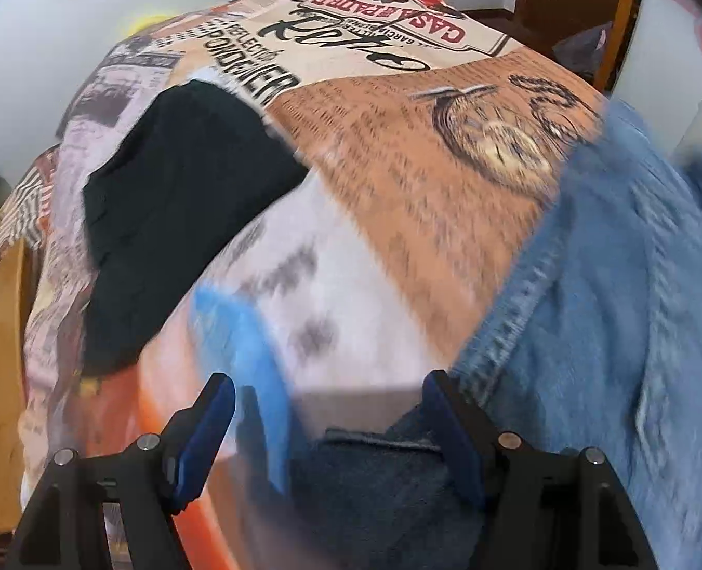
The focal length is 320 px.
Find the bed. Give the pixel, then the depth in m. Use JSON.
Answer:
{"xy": [380, 133], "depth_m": 0.193}

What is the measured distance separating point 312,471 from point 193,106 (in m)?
0.300

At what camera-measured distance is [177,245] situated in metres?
0.194

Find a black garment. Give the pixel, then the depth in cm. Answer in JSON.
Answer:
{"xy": [172, 190], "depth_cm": 21.3}

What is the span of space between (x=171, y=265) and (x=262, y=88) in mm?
173

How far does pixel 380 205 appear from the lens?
0.540ft

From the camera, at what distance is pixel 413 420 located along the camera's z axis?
10.9cm

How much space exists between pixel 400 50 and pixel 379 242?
0.924 feet

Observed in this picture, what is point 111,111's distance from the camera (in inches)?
12.59

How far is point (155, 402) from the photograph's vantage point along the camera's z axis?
0.160m

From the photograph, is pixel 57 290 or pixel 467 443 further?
pixel 57 290

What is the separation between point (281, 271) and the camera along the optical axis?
15.1 centimetres

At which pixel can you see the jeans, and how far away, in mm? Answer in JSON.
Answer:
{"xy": [603, 294], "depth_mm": 107}

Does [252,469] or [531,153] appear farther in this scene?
[531,153]

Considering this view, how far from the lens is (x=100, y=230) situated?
238 millimetres

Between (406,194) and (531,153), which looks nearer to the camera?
(406,194)

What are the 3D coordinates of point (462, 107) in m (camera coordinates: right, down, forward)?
(0.092, -0.144, 0.219)

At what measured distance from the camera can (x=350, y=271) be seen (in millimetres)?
145

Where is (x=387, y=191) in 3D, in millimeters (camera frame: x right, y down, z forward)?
(21, -51, 169)

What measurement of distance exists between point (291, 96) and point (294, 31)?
0.241 m
